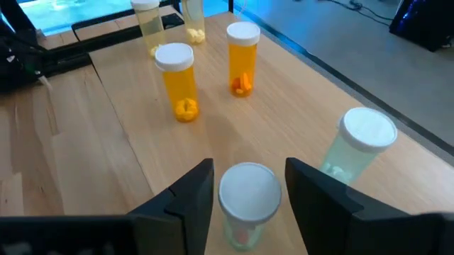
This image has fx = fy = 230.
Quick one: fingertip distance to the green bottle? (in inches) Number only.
0.9
